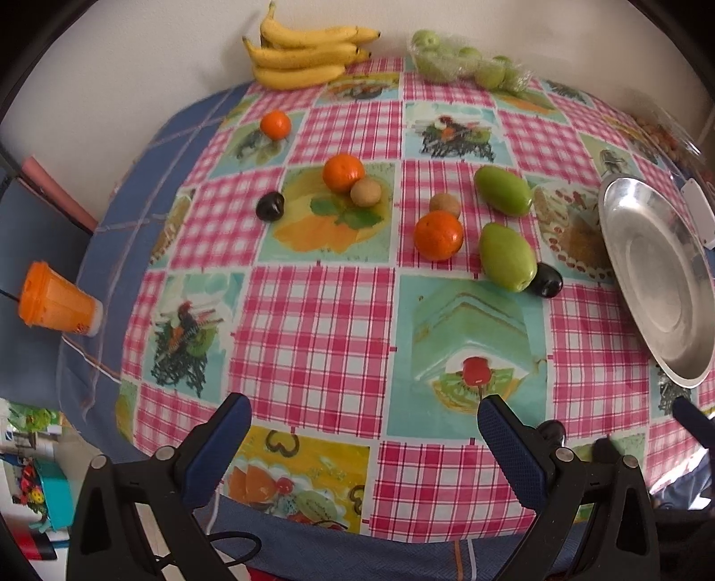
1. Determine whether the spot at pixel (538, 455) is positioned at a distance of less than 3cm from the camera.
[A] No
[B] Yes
A
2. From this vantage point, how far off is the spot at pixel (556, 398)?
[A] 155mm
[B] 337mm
A
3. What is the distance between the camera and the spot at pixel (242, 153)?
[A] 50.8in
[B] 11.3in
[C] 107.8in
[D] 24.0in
B
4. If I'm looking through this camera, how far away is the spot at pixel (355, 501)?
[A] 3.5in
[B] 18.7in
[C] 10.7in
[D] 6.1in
D
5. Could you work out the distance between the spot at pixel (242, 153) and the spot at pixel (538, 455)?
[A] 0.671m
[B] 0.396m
B
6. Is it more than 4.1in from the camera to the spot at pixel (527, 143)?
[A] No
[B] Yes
B
